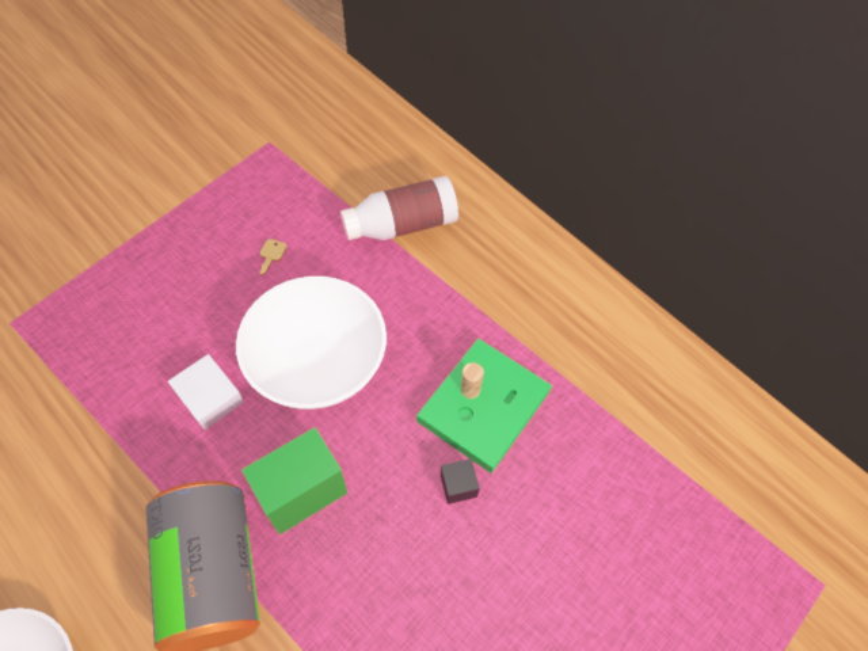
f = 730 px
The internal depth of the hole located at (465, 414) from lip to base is 0.4 cm.
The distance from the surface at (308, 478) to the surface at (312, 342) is 16.2 cm.
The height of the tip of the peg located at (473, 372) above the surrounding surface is 3.6 cm.
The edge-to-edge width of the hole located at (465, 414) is 1.3 cm.
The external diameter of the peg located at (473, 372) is 1.8 cm.
